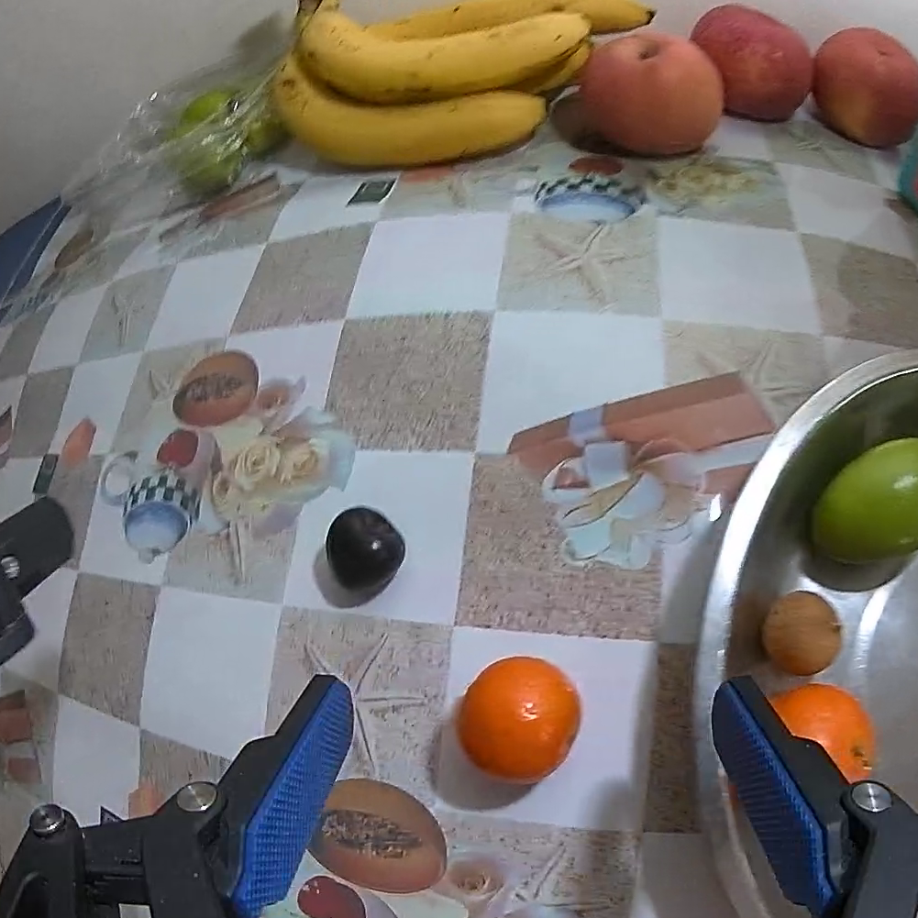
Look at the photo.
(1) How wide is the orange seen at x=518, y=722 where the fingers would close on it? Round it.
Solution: About 3 cm.
